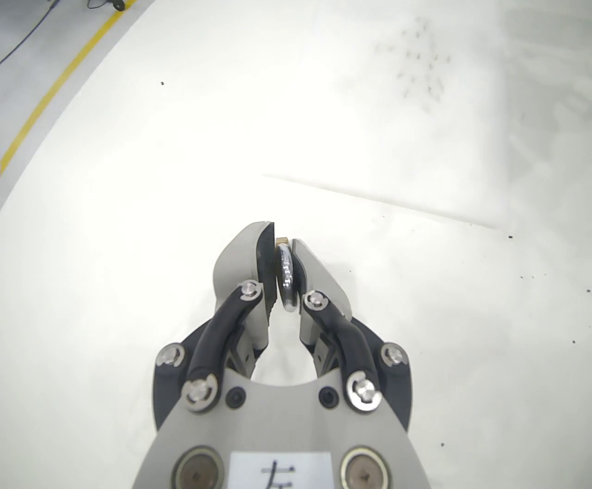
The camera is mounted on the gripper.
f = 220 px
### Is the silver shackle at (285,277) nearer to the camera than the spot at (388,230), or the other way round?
the silver shackle at (285,277)

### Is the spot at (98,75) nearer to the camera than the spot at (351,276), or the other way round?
the spot at (351,276)

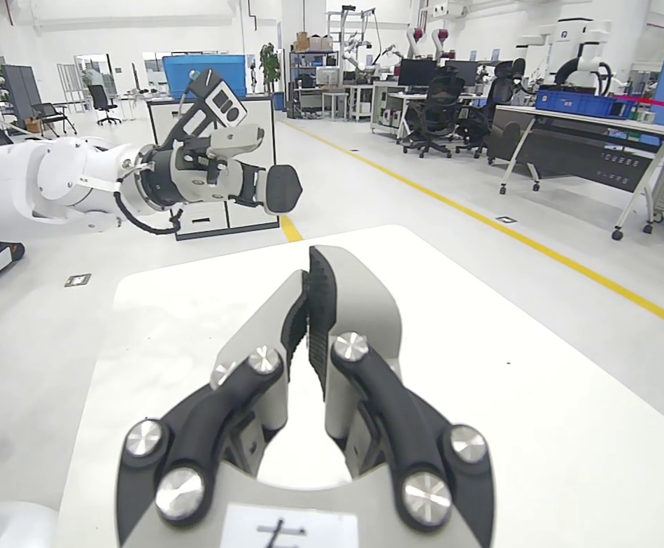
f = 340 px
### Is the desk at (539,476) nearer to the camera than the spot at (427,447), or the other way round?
the spot at (427,447)

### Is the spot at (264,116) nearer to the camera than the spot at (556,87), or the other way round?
the spot at (264,116)

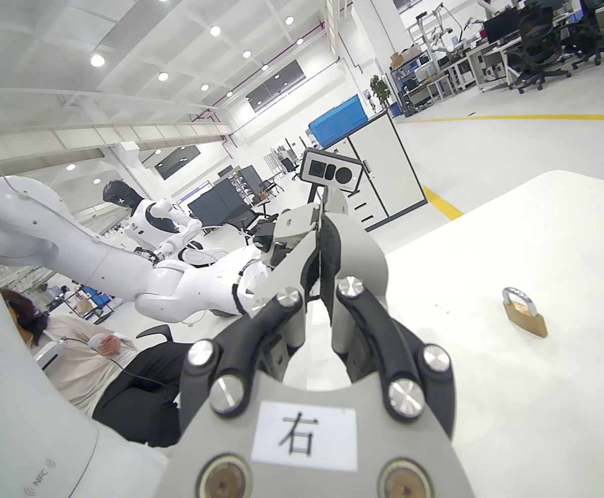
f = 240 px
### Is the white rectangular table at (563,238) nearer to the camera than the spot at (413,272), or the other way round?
the white rectangular table at (563,238)

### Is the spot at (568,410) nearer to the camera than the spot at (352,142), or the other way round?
the spot at (568,410)

